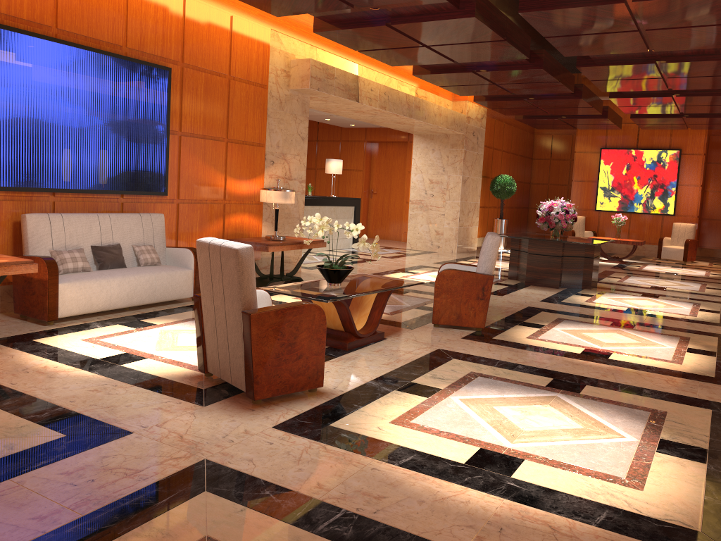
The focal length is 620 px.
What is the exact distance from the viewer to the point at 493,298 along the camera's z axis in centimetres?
827

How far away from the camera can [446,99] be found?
46.2 ft

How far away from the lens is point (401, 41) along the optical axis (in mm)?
8115

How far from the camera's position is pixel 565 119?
14.8 meters

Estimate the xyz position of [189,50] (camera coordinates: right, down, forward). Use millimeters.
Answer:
(-2020, -2308, 7380)

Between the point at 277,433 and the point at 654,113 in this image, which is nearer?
the point at 277,433

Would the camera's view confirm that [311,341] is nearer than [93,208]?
Yes

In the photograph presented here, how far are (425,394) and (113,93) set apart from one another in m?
4.59

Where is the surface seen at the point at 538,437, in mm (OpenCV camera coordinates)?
(1002, 1075, 3501)

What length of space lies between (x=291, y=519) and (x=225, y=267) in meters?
1.68

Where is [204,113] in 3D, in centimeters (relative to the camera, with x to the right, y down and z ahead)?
(-192, -162, 768)

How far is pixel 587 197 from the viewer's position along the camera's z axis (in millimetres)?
17456

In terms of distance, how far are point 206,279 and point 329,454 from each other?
1.45 metres

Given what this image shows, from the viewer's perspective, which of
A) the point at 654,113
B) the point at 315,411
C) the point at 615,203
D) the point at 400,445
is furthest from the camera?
the point at 615,203

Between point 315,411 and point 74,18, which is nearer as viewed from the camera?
point 315,411

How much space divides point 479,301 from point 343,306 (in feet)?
5.48

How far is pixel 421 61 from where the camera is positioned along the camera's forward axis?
9.30m

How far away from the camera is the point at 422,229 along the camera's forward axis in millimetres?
14914

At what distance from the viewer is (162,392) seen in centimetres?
389

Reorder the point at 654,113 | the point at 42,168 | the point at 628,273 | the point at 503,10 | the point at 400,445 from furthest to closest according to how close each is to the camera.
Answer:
the point at 654,113 > the point at 628,273 > the point at 503,10 > the point at 42,168 > the point at 400,445

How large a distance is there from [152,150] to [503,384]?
4.68 metres

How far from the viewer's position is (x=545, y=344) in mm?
5761

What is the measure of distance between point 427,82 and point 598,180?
682cm
